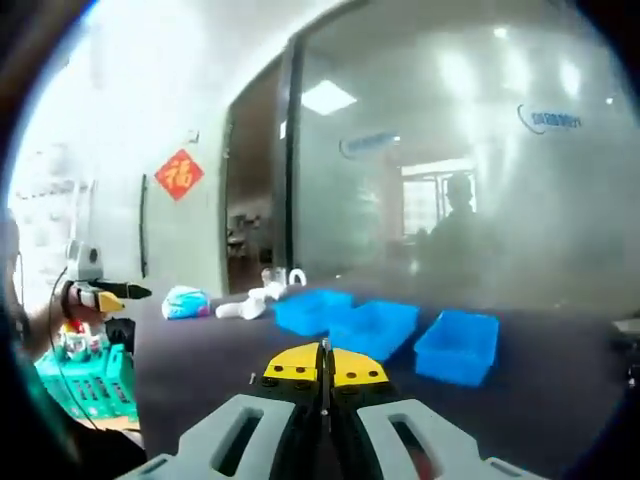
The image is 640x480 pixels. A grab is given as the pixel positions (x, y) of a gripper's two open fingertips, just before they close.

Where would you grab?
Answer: [[418, 337], [449, 342]]

